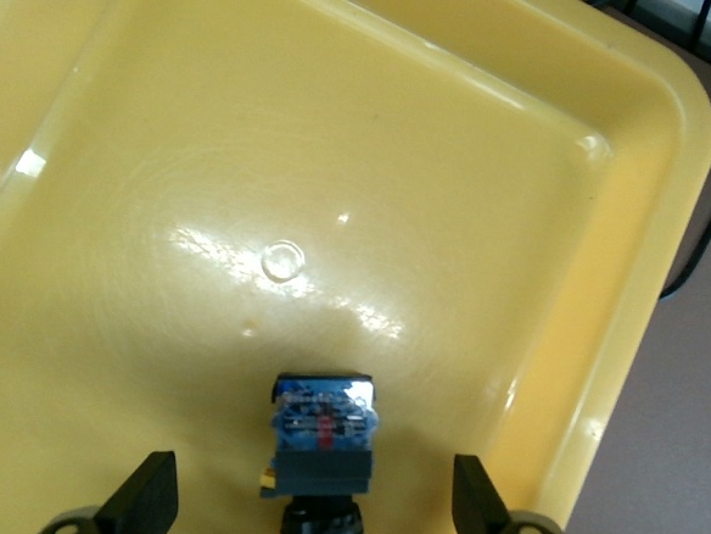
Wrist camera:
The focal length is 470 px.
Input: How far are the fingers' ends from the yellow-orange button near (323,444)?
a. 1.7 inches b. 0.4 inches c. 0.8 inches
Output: b
